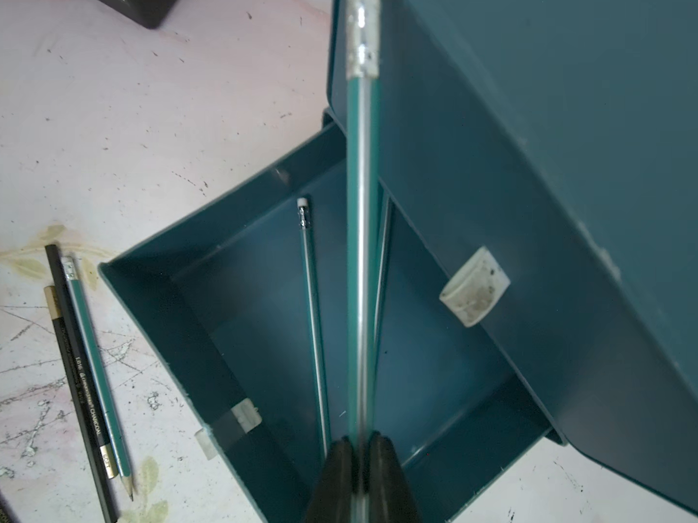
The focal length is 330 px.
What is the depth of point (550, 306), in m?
0.102
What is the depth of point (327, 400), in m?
0.209
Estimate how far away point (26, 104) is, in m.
0.274
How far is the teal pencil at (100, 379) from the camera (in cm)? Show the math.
Real size ≈ 18.3 cm
Edge pixels: (66, 257), (133, 497)
Size in the image = sqrt((133 - 66)^2 + (497 - 257)^2) = 249 px
Distance = focal length * real size / size in the image = 330 * 18.3 / 249 = 24.3 cm
